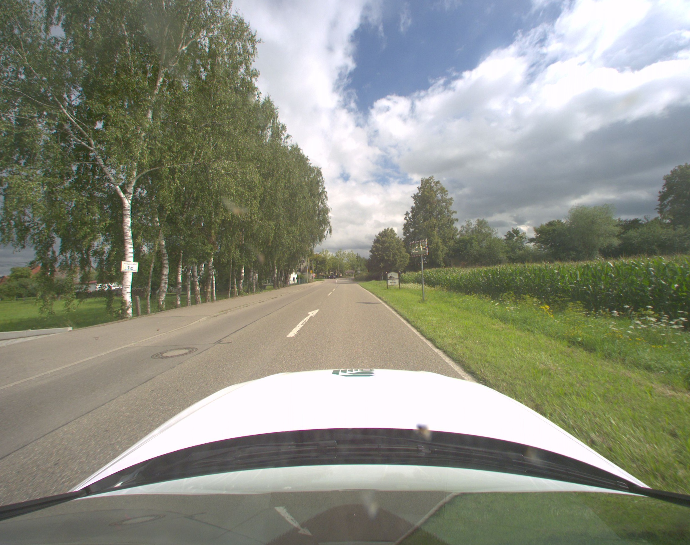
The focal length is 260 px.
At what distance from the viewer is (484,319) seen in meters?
8.05

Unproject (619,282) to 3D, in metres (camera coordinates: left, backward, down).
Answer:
(-8.51, -8.17, 0.37)

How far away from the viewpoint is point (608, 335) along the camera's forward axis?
16.9ft

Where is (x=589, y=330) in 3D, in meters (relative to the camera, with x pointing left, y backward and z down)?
(-5.32, -5.73, 1.30)

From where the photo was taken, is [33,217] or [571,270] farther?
[571,270]

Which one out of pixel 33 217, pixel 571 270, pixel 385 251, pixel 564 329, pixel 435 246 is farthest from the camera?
pixel 435 246

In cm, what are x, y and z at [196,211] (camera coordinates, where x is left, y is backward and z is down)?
(709, -1191, -271)

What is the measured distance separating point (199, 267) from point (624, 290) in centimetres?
1810

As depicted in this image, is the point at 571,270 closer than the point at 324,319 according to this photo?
No

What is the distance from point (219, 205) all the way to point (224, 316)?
4.21 metres

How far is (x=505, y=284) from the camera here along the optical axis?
46.1 ft

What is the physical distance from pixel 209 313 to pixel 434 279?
20181 millimetres

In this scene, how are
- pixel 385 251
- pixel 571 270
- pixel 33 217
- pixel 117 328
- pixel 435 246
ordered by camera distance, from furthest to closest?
pixel 435 246 > pixel 385 251 > pixel 571 270 > pixel 33 217 > pixel 117 328

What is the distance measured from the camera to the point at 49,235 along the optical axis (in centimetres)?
832

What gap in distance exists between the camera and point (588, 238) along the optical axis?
161 feet

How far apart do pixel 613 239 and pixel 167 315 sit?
65456 millimetres

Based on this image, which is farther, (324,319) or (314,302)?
(314,302)

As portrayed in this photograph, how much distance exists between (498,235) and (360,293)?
5362 cm

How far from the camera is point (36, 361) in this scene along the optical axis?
188 inches

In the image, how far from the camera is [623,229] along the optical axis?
154 ft

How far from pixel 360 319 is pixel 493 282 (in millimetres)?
10526

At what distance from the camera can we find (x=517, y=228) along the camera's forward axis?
62.0 metres

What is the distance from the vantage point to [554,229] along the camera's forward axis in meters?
54.7
